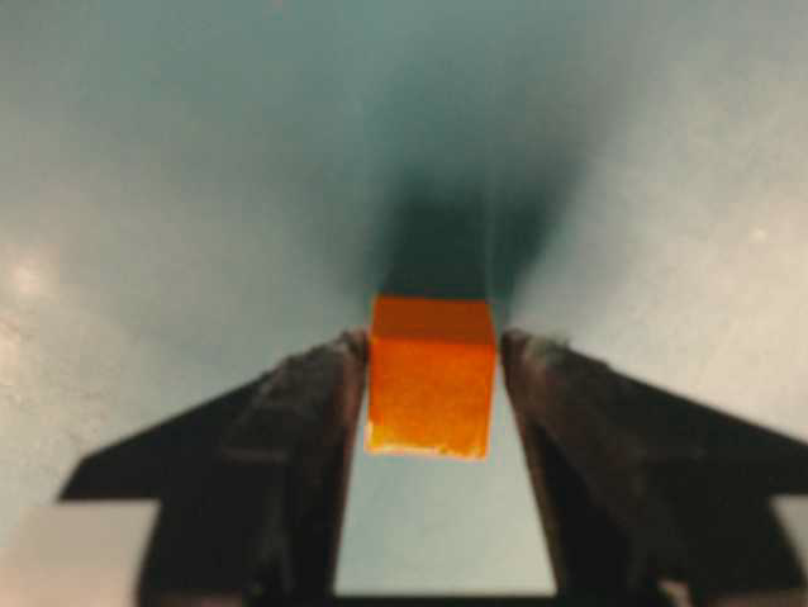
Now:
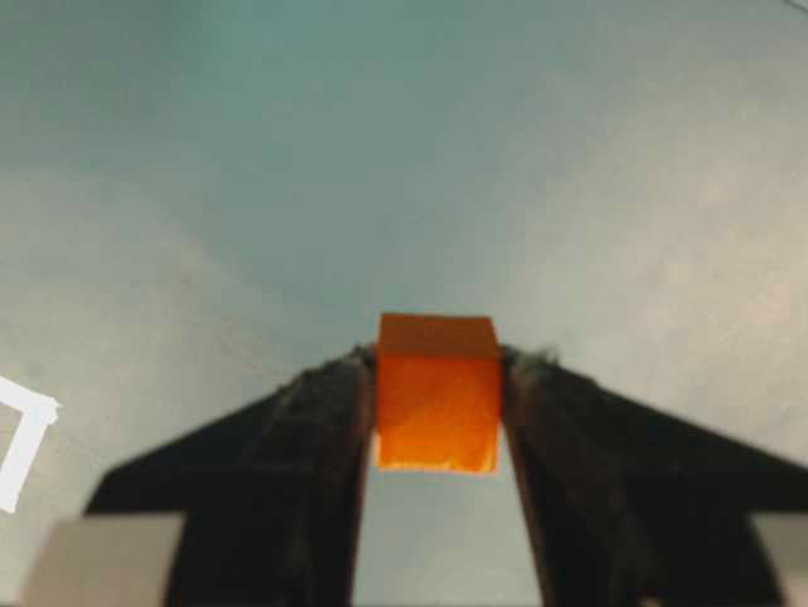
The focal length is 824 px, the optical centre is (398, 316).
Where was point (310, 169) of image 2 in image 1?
[257, 238]
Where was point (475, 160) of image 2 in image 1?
[585, 251]
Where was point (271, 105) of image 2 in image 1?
[186, 105]
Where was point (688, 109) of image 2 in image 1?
out of view
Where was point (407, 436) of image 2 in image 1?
moved
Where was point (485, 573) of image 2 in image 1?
out of view
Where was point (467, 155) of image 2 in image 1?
[571, 240]
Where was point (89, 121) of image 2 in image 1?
out of view
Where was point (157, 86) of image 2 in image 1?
out of view
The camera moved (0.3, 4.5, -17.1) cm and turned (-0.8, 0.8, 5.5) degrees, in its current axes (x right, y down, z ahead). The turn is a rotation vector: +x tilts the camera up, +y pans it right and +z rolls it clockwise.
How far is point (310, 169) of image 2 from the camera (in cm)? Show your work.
Match in image 1: (257, 238)
Lens distortion: small
Corrected for the turn = (257, 238) rotated by (0.8, -0.8, -5.5) degrees = (238, 241)
Shift in x = 238 - 310 = -72 px
Pixels from centre = 238 - 398 = -160 px
Depth = (focal length * move right - pixels from centre * move ahead) / shift = (824 * 0.3 - (-160) * (-17.1)) / (-72) = (247.2 - 2736) / (-72) = -2488.8 / (-72) = 34.6 cm
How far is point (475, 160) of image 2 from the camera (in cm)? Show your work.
Match in image 1: (585, 251)
Lens distortion: small
Corrected for the turn = (585, 251) rotated by (0.8, -0.8, -5.5) degrees = (566, 223)
Shift in x = 566 - 475 = 91 px
Pixels from centre = 566 - 398 = 168 px
Depth = (focal length * move right - pixels from centre * move ahead) / shift = (824 * 0.3 - 168 * (-17.1)) / 91 = (247.2 - (-2872.8)) / 91 = 3120 / 91 = 34.3 cm
